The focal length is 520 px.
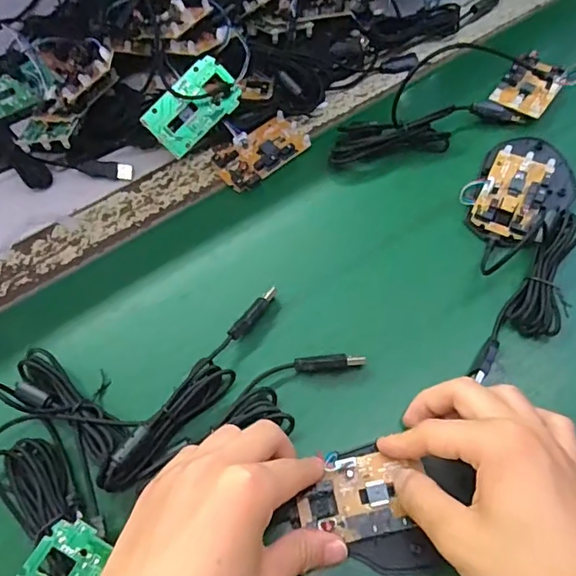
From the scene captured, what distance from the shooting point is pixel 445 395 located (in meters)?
0.308

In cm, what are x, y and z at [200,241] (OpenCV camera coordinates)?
(-6.9, -3.7, 41.6)

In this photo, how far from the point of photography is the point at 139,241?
0.420 meters

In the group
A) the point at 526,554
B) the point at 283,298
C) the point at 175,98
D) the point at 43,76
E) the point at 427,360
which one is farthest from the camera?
the point at 43,76

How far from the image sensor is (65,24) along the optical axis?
1.734ft

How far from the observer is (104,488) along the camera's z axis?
316 mm

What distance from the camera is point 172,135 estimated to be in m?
0.432

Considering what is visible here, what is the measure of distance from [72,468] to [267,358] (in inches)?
5.61

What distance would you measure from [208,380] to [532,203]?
27.4 cm

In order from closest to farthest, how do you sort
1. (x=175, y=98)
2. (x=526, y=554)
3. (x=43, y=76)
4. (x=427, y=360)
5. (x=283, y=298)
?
1. (x=526, y=554)
2. (x=427, y=360)
3. (x=283, y=298)
4. (x=175, y=98)
5. (x=43, y=76)

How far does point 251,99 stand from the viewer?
46.2 centimetres

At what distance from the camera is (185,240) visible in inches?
16.38

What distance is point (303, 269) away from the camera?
404mm

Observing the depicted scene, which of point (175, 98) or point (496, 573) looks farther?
point (175, 98)

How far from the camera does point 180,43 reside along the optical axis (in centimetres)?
43.1

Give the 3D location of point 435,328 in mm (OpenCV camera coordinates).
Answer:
(103, 29, 366)

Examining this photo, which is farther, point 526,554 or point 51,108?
point 51,108

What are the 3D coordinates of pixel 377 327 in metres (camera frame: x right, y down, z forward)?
(0.064, 0.028, 0.374)

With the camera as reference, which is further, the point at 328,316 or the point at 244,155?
the point at 244,155

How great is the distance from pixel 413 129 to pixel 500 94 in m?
0.089

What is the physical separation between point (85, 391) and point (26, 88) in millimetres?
318

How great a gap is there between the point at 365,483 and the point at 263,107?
321mm
